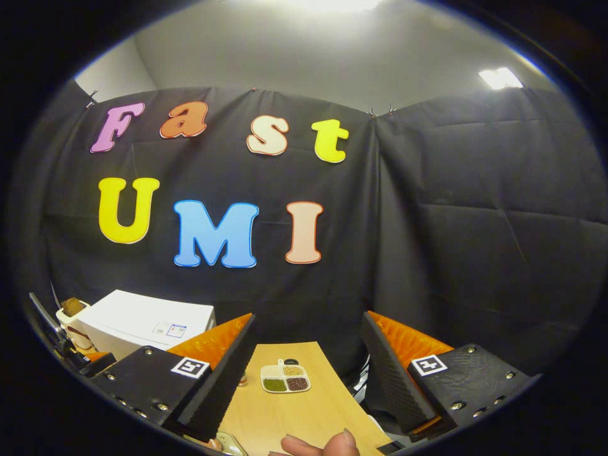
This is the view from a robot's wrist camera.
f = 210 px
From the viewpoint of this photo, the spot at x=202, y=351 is eighty-one millimetres away.
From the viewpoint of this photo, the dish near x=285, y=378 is four hundred sixty-seven millimetres away.
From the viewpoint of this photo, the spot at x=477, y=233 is five hundred seven millimetres away.
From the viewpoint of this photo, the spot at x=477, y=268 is four hundred eighty-eight millimetres away.
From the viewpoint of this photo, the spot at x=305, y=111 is eight hundred fifty millimetres away.
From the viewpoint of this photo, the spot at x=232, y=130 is seven hundred seventeen millimetres away.
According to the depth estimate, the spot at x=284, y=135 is eight hundred one millimetres from the camera.
